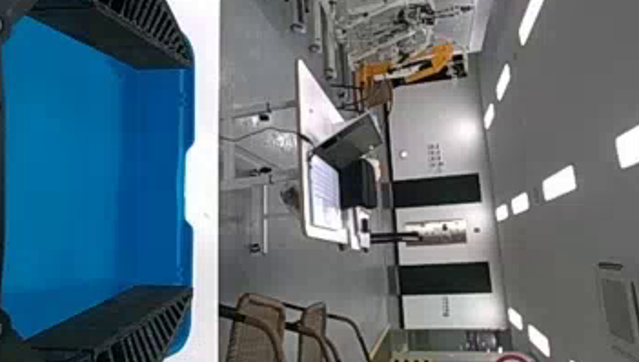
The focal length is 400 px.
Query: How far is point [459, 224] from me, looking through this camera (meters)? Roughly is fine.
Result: Around 7.88 m.
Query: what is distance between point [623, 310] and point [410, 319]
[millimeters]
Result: Just about 5291 mm.
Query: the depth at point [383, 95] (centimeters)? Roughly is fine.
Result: It's 492 cm away.
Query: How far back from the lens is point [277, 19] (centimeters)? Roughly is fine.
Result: Approximately 326 cm.
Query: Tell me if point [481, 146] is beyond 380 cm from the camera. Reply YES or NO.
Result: YES.
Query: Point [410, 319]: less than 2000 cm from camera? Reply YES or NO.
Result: YES.
